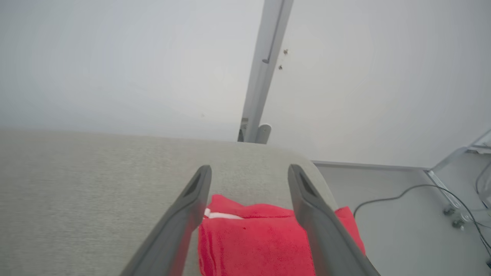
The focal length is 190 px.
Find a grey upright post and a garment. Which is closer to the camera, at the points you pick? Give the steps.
Grey upright post: pixel (264, 68), depth ≈ 51.3 cm
Garment: pixel (249, 241), depth ≈ 22.1 cm
Depths: 22.1 < 51.3
Answer: garment
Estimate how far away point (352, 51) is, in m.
0.543
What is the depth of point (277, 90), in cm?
57.4
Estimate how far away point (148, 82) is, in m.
0.443
